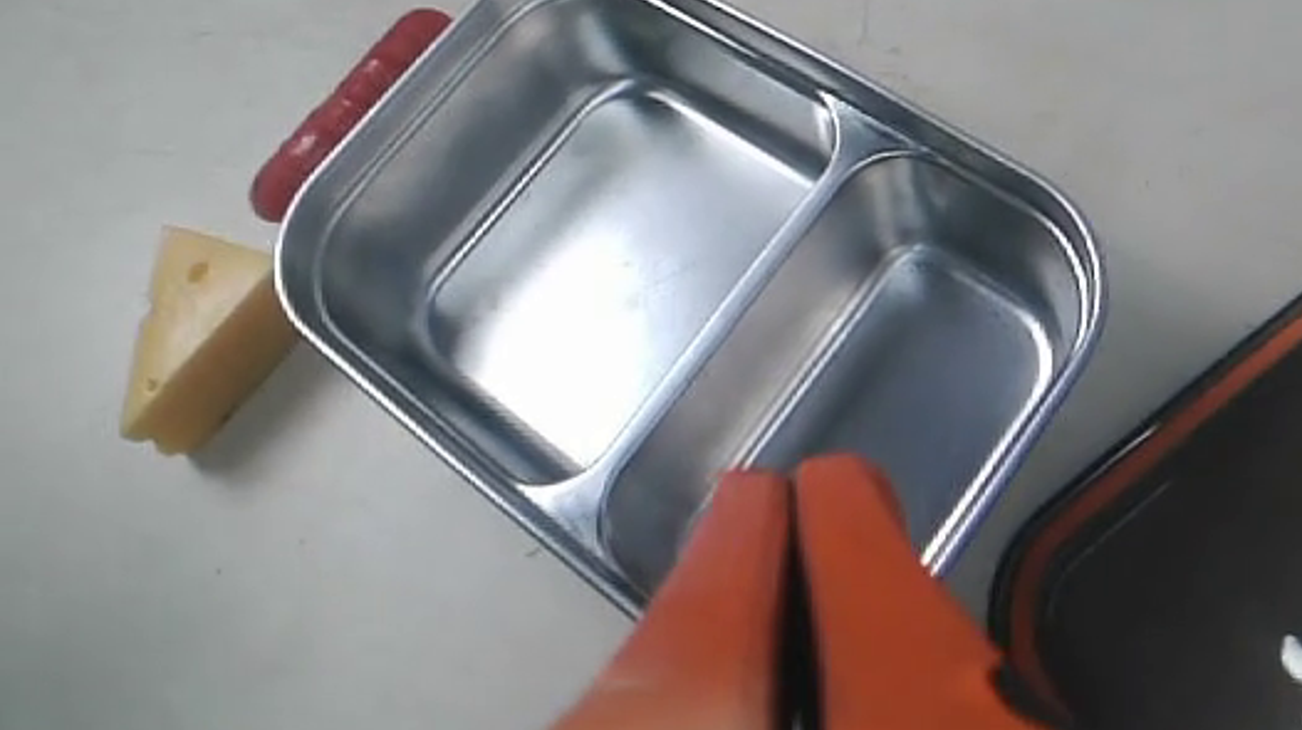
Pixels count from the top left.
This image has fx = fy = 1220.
Estimate the distance from the camera to the yellow cheese. [cm] A rough figure will do.
=> ~40 cm
how long the yellow cheese is in cm? A rough figure will do.
=> ~7 cm
